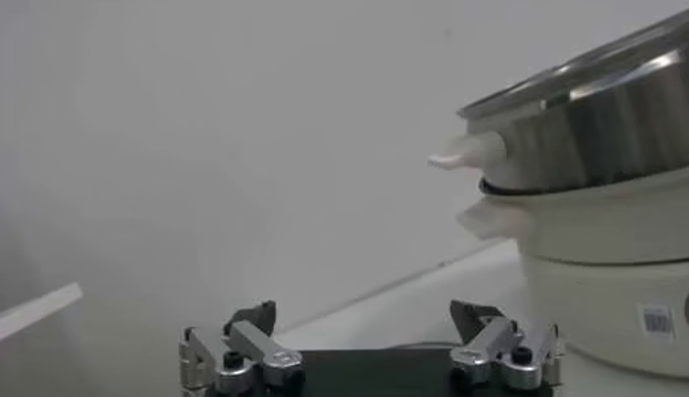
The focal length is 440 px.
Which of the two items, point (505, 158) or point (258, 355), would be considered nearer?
point (258, 355)

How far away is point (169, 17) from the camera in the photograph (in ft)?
2.04

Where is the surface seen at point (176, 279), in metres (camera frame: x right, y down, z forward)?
(-0.263, 0.127, 0.674)

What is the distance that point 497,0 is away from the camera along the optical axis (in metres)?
0.64

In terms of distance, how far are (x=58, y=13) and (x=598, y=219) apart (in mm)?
715

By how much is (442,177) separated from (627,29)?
1.146 feet

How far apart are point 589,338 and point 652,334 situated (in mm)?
45

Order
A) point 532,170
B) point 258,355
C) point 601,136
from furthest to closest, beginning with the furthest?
point 532,170 > point 601,136 > point 258,355

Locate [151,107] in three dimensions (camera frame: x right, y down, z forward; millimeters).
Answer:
(-284, -133, 638)

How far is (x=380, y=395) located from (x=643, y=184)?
20.7 cm

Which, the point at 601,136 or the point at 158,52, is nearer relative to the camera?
the point at 601,136

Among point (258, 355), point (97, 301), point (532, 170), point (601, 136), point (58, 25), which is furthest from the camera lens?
point (97, 301)

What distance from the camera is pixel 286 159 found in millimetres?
658

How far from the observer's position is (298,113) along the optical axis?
64.9 cm

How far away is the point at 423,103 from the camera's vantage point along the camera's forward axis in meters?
0.66

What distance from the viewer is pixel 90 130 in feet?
2.09

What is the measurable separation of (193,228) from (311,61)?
30.6 centimetres

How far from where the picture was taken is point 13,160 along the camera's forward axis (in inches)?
25.09

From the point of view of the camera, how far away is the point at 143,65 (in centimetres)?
63.0

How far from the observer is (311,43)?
637 mm

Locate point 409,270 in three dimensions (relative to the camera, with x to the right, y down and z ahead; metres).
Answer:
(0.102, 0.114, 0.688)

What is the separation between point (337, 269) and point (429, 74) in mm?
324
